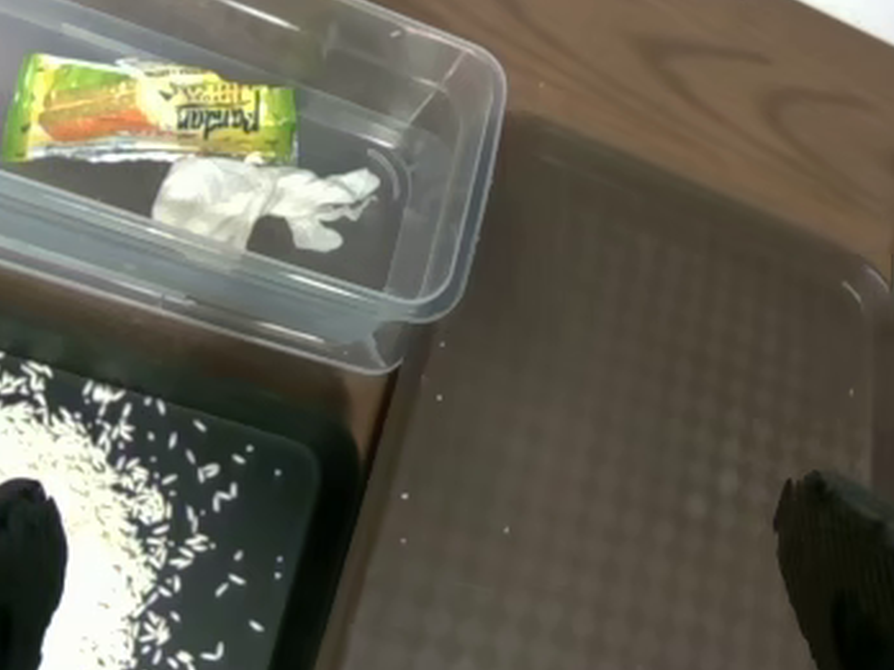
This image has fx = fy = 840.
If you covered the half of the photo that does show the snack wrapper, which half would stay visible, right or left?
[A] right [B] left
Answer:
A
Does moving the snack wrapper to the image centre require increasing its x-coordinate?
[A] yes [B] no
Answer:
A
